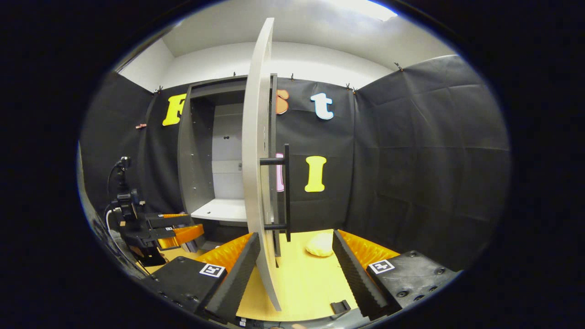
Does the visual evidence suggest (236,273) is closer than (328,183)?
Yes

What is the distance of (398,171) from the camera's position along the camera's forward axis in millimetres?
636

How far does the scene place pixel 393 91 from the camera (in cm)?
60.5

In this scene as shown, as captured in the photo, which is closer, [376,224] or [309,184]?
[376,224]

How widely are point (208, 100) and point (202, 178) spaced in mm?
425

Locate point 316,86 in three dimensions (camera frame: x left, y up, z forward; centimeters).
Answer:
(-17.7, 71.9, 96.0)

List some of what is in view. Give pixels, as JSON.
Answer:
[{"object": "small dark clip", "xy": [340, 306]}]

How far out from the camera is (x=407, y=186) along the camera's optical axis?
0.565 metres

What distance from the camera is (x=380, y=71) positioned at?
3.697 ft

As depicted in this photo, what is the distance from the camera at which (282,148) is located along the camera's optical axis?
0.925m

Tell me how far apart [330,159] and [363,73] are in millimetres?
1117

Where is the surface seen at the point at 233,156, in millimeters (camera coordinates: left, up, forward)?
(310, 65, 712)

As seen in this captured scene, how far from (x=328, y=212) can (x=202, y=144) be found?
3.121ft

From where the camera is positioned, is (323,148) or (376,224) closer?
(376,224)

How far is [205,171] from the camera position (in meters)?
0.620

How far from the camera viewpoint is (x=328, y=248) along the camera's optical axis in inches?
22.79

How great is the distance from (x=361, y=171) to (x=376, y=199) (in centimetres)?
25.0

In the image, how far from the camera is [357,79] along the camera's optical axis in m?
1.039
